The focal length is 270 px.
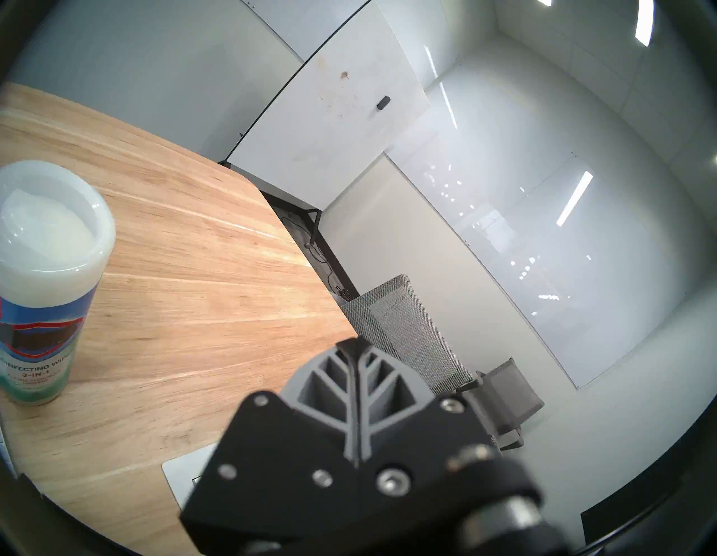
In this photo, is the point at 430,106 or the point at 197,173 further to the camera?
the point at 430,106

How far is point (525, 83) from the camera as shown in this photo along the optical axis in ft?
7.323

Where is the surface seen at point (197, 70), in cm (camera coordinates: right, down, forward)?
(-100.5, -128.0, 149.6)

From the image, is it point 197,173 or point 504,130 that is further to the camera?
point 504,130

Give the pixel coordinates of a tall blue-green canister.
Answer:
[42,272]

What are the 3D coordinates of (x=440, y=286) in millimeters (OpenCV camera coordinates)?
(789, 142, 2468)

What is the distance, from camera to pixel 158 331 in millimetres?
358

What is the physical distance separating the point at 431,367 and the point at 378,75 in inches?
82.58

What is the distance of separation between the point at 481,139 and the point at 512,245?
104.6 centimetres

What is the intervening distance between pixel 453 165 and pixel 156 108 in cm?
244.5

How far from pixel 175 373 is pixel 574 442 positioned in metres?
2.751

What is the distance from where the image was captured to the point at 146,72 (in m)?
1.316

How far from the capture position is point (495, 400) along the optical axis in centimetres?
195.6

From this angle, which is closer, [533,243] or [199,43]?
[199,43]

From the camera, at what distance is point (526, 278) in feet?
7.006

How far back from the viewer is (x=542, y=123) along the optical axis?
2.153 meters

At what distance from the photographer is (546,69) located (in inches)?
84.10

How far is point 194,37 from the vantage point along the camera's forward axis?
1.321 m
